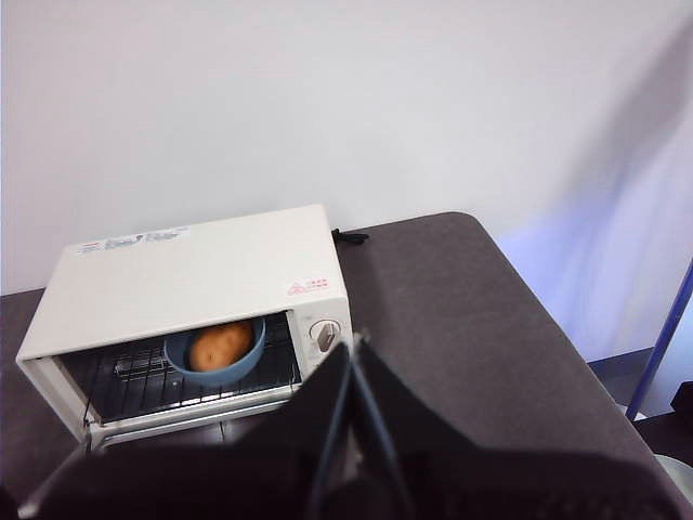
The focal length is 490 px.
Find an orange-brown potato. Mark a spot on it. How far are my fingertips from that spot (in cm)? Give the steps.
Where the fingertips would meet: pixel (354, 352), depth: about 13.4 cm
Orange-brown potato: pixel (220, 346), depth: about 57.9 cm
Forward = object depth - fingertip depth = 57.9 - 13.4 = 44.5 cm
Right of the fingertips: about -16.0 cm
Down from the fingertips: about 7.8 cm
Distance = sqrt(forward^2 + right^2 + down^2) = sqrt(44.5^2 + (-16.0)^2 + 7.8^2) = 47.9 cm
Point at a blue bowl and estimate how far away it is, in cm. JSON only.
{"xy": [177, 343], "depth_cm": 59.7}
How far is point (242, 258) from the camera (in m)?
0.620
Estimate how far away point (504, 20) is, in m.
0.811
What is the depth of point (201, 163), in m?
0.848
